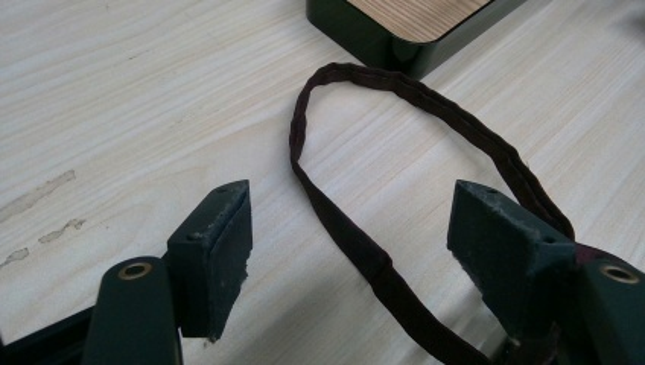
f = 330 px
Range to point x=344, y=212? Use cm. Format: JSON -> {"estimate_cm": 15.8}
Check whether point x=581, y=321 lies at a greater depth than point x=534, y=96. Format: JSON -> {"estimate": false}
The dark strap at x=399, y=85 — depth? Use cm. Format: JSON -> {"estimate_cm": 19.1}
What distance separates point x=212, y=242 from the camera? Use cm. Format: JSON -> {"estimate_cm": 7.1}
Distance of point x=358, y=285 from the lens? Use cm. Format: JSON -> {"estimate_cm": 14.3}
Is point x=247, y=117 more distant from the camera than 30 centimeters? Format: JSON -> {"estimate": false}
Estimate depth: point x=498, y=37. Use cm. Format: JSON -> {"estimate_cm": 22.7}
